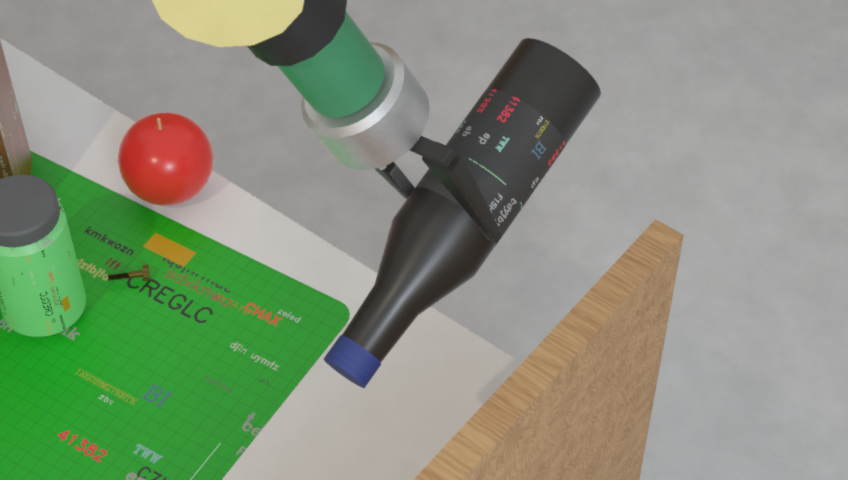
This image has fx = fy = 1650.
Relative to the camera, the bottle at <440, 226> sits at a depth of 96.2 centimeters.
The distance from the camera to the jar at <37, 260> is 110.9 centimeters.
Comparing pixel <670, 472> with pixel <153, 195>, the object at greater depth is pixel <670, 472>.
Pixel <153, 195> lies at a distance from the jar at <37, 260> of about 13.6 centimeters.
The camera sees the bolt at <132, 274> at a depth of 120.3 centimeters.
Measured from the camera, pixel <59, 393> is 114.4 centimeters away.
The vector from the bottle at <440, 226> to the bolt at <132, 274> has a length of 32.9 centimeters.
